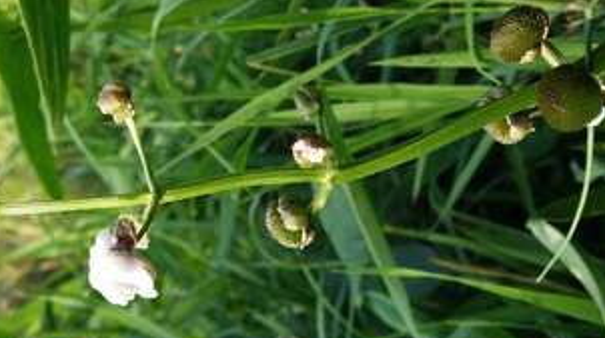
- measured depth of the cluster of seed heads seen at <553, 87> (cm): 32.5
- measured depth of the spent flower seen at <121, 265> (cm): 36.4
- the green stem seen at <247, 177> z-depth (cm): 36.2
- sensor-to-spiky seed ball seen at <569, 99> distance (cm): 32.4
